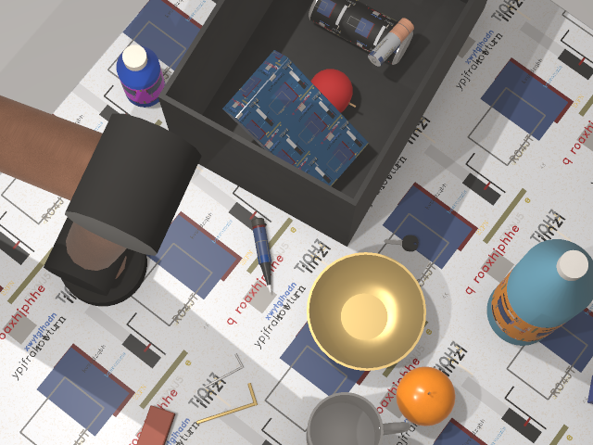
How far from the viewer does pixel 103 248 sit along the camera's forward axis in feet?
4.13

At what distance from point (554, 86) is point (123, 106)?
1.888 ft

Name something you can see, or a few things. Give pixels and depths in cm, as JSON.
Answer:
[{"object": "bottle", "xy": [140, 75], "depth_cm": 158.3}, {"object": "bowl", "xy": [366, 311], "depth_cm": 161.0}]

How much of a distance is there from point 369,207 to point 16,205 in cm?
46.0

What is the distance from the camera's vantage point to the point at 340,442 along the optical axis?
1572 mm

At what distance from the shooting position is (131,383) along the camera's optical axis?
1592 millimetres

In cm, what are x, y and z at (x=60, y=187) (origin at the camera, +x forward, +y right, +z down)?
(106.5, -19.9, -2.9)

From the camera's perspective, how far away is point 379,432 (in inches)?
58.76

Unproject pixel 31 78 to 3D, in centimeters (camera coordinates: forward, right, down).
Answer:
(248.1, -52.1, -28.4)

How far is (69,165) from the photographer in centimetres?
105.1

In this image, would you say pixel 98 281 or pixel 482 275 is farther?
pixel 482 275

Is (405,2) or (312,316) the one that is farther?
(405,2)

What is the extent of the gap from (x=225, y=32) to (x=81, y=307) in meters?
0.40

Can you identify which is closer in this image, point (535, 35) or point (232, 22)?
point (232, 22)

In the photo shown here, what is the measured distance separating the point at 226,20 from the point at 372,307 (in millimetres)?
405

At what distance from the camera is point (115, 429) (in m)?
1.58

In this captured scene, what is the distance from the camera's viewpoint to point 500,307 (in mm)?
1514

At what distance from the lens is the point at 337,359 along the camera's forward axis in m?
1.56
